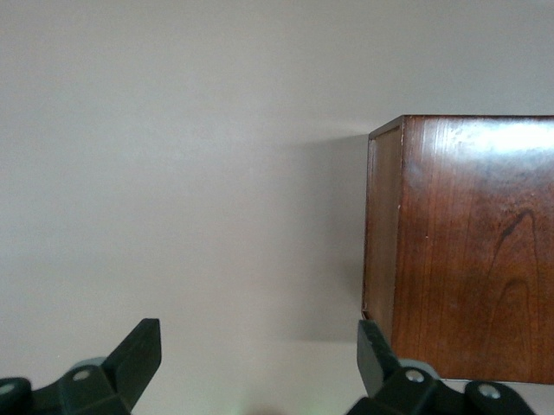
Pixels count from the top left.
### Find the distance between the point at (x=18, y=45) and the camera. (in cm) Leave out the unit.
63.9

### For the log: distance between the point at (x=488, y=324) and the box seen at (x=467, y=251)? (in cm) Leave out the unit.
10.2

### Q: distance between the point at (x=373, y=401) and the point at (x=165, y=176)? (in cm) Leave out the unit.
62.7

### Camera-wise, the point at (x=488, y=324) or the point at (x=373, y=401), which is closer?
point at (x=373, y=401)

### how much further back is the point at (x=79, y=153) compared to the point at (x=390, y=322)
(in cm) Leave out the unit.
20.9

